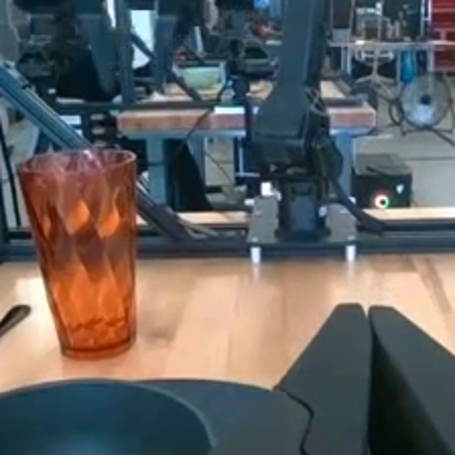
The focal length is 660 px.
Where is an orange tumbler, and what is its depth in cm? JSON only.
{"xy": [80, 183], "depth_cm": 49.8}
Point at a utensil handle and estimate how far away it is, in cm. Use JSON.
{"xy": [21, 311], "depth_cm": 60.8}
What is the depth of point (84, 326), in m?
0.534
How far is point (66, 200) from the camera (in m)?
0.498
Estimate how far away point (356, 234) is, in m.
0.761
